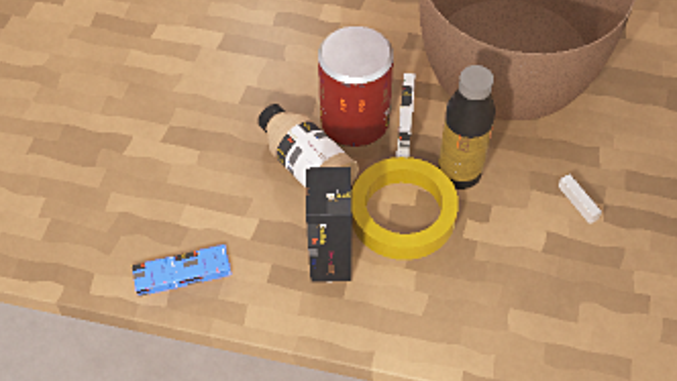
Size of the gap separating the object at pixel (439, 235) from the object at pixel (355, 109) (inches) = 1.5
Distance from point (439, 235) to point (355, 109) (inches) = 5.9
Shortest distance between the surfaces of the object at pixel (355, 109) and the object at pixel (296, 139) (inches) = 0.5
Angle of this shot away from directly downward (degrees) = 34
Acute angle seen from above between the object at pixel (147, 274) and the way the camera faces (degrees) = 76
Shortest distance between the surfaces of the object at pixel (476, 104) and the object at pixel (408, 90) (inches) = 1.2
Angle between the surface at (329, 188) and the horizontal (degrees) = 0
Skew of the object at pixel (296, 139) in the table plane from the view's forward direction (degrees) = 40
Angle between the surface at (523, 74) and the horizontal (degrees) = 88
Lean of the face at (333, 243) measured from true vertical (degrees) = 0
